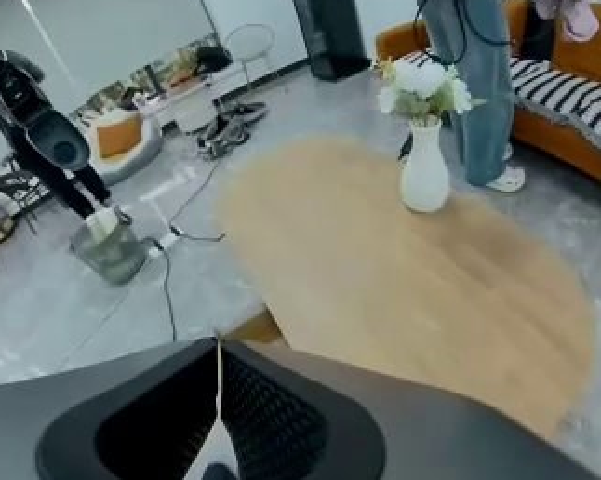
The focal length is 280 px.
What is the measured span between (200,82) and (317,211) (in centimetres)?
260.2

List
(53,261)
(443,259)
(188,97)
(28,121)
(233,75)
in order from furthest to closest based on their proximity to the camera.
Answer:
(233,75)
(188,97)
(53,261)
(28,121)
(443,259)

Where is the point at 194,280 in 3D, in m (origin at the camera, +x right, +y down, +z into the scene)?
(-0.485, 0.197, 1.249)

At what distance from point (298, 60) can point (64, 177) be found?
2934mm

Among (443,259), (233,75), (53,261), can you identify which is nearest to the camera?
(443,259)

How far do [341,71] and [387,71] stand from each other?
96.29 inches

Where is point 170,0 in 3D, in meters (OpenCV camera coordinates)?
(-1.248, -2.575, 2.139)

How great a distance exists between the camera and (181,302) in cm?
117.7

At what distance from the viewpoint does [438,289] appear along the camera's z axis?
20.03 inches

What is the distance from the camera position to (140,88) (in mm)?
2523

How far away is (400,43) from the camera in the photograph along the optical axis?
4.975ft

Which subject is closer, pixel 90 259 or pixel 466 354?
pixel 466 354

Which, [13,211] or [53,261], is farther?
[13,211]

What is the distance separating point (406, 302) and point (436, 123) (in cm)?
32.1

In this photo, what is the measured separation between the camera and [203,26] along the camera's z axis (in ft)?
8.189

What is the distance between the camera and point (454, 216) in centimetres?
60.3

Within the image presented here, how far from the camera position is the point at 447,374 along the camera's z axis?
412mm

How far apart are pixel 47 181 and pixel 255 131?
5.502 ft

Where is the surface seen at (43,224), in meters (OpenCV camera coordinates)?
(-2.551, -0.090, 2.071)

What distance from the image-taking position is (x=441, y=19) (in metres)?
0.815

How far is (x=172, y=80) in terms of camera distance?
2639 mm

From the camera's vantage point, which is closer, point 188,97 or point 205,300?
point 205,300

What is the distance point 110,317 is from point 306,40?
288.3 cm
